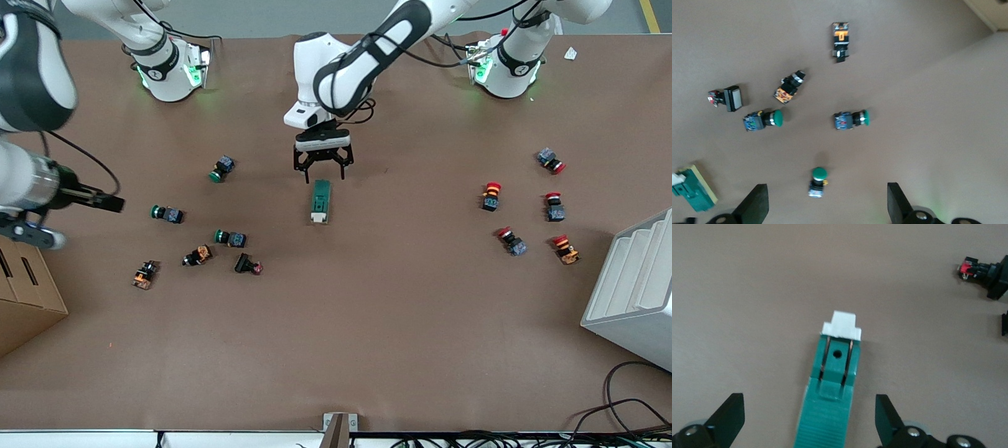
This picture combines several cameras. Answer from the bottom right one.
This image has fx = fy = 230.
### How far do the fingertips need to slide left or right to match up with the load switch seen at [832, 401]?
right 1.8 centimetres

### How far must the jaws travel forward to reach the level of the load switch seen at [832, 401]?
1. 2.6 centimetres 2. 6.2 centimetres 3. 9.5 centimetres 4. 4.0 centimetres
4.

